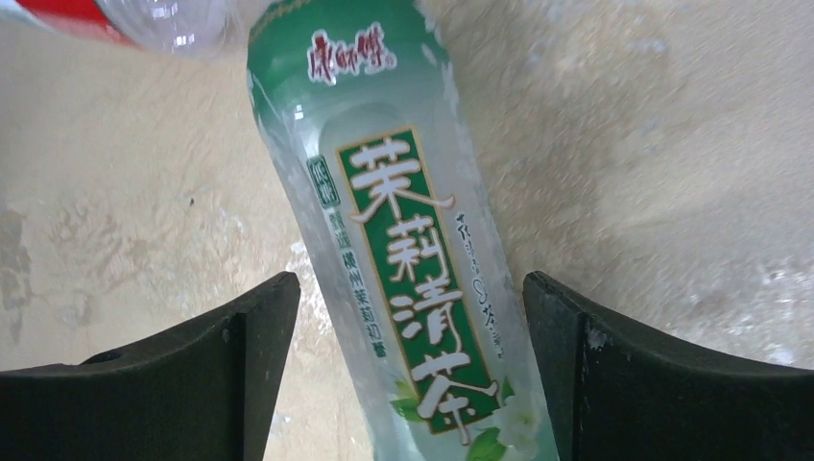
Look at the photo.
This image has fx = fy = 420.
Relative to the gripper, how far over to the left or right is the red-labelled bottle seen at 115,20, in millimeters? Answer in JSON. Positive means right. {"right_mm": -100}
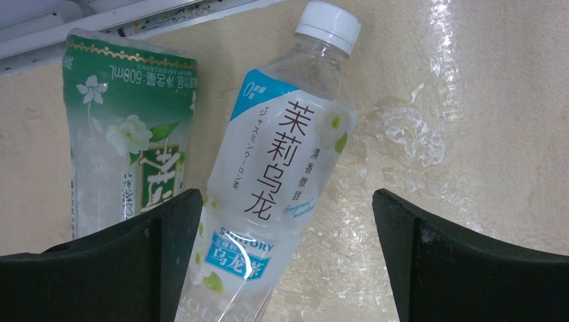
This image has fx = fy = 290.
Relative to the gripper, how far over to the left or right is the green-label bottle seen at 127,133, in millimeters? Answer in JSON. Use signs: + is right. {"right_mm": -77}
